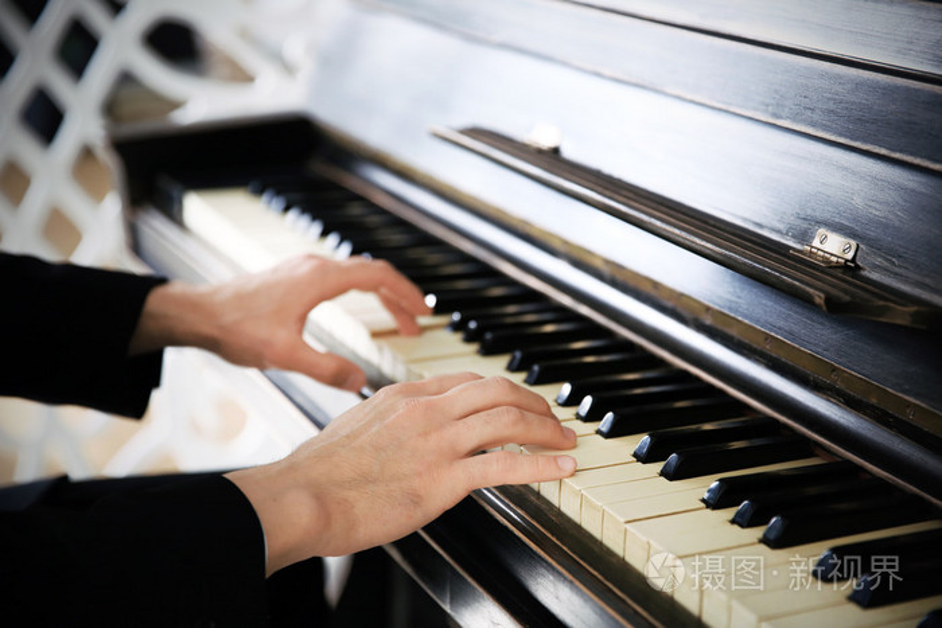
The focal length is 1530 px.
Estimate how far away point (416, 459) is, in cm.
80.4
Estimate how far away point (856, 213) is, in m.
0.845
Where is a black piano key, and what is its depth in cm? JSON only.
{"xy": [844, 519], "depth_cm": 75.8}
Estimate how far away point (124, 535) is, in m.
0.763
